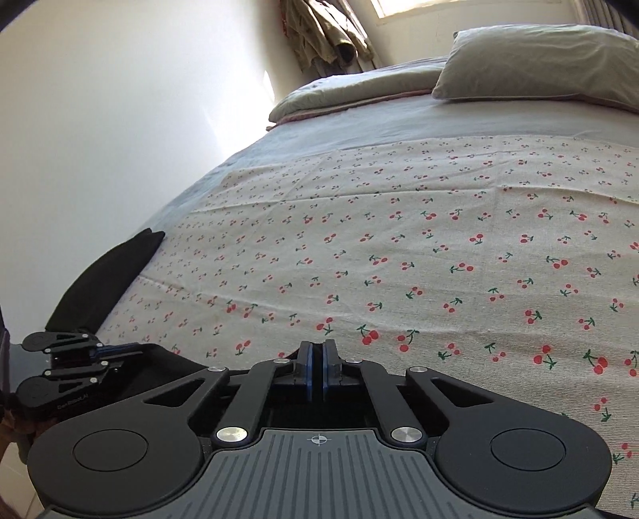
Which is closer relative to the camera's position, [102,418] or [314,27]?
[102,418]

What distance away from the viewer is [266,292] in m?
0.293

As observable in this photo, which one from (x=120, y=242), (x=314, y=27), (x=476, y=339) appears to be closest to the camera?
(x=476, y=339)

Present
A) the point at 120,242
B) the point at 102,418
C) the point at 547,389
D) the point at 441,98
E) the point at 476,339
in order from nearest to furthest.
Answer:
1. the point at 102,418
2. the point at 547,389
3. the point at 476,339
4. the point at 441,98
5. the point at 120,242

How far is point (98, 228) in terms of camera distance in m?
1.073

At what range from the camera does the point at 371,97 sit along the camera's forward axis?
2.877ft

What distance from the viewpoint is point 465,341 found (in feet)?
0.551

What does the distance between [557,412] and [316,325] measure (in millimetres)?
181

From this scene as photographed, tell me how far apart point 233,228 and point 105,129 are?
121.7 centimetres

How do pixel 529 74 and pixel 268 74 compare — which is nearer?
pixel 529 74

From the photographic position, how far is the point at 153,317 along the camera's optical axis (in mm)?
350

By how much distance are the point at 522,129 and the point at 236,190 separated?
0.563m

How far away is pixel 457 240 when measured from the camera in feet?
0.786

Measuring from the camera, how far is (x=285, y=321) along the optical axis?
9.85 inches

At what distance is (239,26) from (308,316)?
2210 millimetres

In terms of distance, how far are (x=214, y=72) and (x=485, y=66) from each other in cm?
158.6

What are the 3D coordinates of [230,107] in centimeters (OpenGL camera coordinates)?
(-56.2, 104.9, -157.6)

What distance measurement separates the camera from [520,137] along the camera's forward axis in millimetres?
338

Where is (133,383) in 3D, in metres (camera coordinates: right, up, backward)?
(-0.177, -0.101, -0.229)

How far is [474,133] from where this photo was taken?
400 millimetres

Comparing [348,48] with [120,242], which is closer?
[120,242]

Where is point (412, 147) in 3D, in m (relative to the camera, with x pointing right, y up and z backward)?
(0.148, 0.208, -0.434)

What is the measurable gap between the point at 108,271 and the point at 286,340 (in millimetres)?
525
